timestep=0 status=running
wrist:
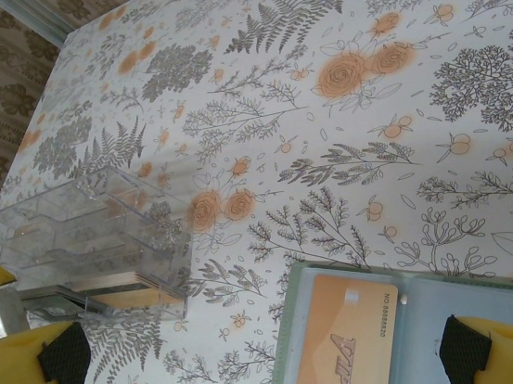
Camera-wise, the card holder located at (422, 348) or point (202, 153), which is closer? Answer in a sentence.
Comparing how far the card holder located at (422, 348) and point (202, 153) are from the camera, the nearer is the card holder located at (422, 348).
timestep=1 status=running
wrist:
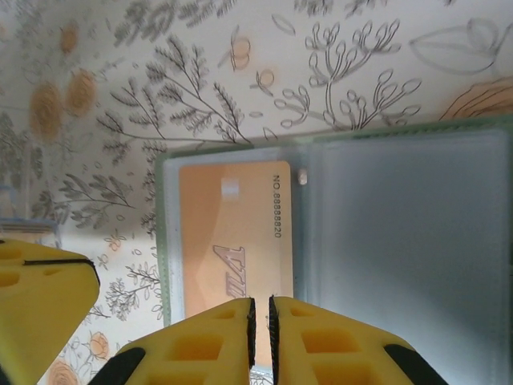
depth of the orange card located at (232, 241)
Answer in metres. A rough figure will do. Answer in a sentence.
The orange card located at (232, 241) sits 0.13 m from the camera.
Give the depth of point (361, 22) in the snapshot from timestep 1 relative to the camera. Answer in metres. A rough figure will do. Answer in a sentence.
Point (361, 22) in the snapshot from timestep 1 appears at a camera distance of 0.12 m.
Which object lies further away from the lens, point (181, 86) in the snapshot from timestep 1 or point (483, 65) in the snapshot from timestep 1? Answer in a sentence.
Of the pair point (181, 86) in the snapshot from timestep 1 and point (483, 65) in the snapshot from timestep 1, the one farther out is point (181, 86) in the snapshot from timestep 1.
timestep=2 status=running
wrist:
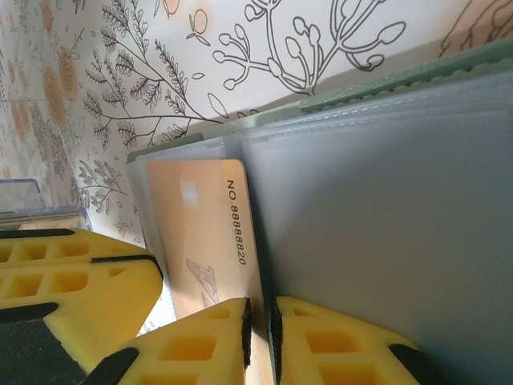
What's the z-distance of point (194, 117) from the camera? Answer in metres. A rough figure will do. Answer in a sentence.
From where the picture was taken, point (194, 117) is about 0.11 m away.
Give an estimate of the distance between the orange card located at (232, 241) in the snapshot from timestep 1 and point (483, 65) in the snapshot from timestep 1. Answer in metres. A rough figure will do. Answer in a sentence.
Taking depth into account, the orange card located at (232, 241) in the snapshot from timestep 1 and point (483, 65) in the snapshot from timestep 1 are 0.11 m apart.
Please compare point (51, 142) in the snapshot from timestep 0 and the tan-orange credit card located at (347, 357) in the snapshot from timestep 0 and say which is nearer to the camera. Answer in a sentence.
Comparing point (51, 142) in the snapshot from timestep 0 with the tan-orange credit card located at (347, 357) in the snapshot from timestep 0, the nearer to the camera is the tan-orange credit card located at (347, 357) in the snapshot from timestep 0.
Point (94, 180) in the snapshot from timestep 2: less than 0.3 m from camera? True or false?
true
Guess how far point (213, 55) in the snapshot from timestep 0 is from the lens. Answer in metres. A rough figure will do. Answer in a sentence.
Measured from the camera, point (213, 55) in the snapshot from timestep 0 is 0.43 m away.
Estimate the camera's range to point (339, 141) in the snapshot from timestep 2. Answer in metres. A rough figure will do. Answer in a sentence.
From the look of it, point (339, 141) in the snapshot from timestep 2 is 0.07 m from the camera.
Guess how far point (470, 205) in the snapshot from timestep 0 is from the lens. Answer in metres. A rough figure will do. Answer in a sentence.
The distance between the lens and point (470, 205) in the snapshot from timestep 0 is 0.22 m.
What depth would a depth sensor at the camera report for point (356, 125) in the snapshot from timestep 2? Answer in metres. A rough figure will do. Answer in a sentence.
The distance from the camera to point (356, 125) in the snapshot from timestep 2 is 0.06 m.
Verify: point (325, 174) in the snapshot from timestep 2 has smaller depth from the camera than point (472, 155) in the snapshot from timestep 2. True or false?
false
